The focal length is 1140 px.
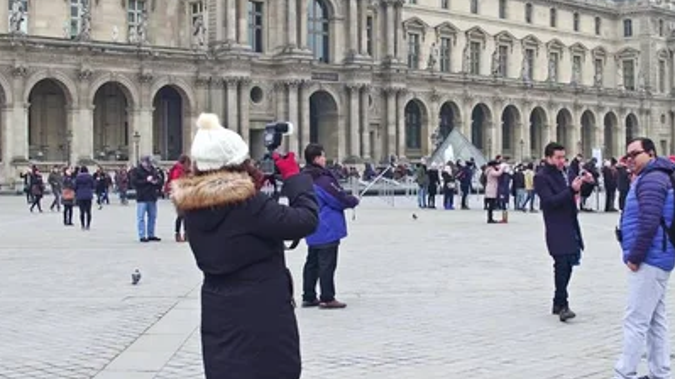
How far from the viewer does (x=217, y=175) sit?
535cm

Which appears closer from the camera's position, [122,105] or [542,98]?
[122,105]

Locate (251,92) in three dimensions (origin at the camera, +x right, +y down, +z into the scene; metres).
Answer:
(-4.24, -4.79, 56.23)

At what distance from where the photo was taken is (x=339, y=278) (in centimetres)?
1629

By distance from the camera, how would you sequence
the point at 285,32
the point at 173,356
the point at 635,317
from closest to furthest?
the point at 635,317, the point at 173,356, the point at 285,32

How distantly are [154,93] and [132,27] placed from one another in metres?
4.23

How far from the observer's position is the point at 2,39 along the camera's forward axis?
4788 centimetres

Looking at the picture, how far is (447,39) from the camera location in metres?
74.8

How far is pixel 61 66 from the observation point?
4975cm

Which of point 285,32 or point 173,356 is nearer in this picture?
point 173,356

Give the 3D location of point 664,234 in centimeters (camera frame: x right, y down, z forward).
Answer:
(244, 34, 841)

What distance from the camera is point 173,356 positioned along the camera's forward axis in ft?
33.3

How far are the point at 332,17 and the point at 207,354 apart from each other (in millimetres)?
55484

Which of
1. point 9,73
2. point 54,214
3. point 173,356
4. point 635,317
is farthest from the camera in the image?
point 9,73

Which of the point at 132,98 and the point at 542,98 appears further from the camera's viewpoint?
the point at 542,98

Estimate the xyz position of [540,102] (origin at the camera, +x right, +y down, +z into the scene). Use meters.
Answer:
(13.93, -5.98, 77.43)

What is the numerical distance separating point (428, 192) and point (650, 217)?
106 feet

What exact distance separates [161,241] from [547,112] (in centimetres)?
5785

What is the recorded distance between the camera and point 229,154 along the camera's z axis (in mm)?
5383

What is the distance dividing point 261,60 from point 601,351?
155 feet

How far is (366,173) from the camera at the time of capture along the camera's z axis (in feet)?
186

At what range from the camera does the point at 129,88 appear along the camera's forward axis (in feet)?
171

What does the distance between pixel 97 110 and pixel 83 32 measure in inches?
192
